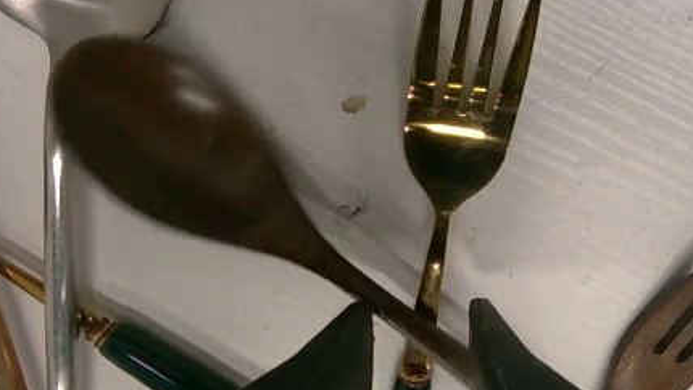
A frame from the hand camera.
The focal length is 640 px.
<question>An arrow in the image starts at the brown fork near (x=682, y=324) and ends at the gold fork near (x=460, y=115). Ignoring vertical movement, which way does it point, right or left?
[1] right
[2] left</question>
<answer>[2] left</answer>
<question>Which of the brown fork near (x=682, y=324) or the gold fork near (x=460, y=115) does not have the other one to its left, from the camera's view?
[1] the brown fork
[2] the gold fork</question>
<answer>[2] the gold fork</answer>
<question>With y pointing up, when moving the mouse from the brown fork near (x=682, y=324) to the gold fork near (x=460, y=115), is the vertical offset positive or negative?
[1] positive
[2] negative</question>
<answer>[1] positive</answer>
